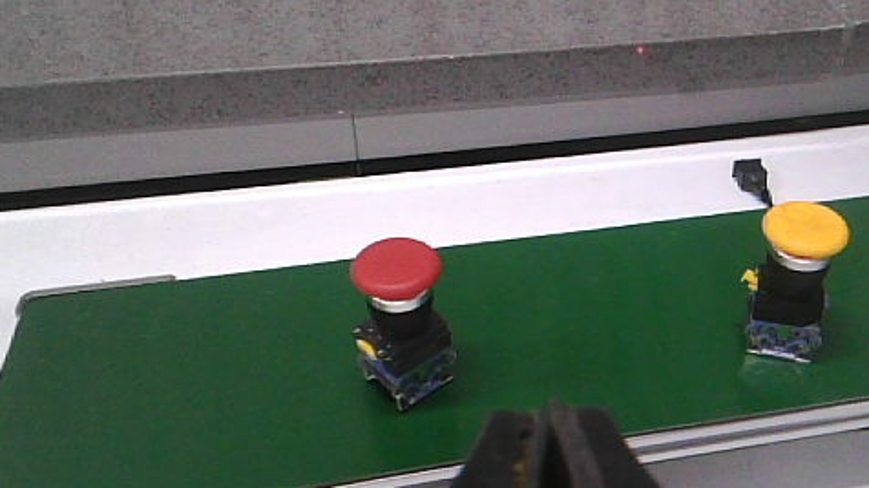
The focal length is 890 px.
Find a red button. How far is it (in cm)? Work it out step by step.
Location: (397, 267)
Endpoints: (351, 269), (440, 269)
Size in pixels = 440 - 351 = 89 px
Real size ≈ 3.8 cm
Depth = focal length * real size / size in pixels = 890 * 3.8 / 89 = 38.0 cm
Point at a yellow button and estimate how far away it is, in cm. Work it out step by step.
Location: (802, 229)
Endpoints: (764, 230), (848, 230)
Size in pixels = 848 - 764 = 84 px
Real size ≈ 3.7 cm
Depth = focal length * real size / size in pixels = 890 * 3.7 / 84 = 39.2 cm
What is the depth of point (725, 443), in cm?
42.0
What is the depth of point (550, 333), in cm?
45.6
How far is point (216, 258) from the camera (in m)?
0.601
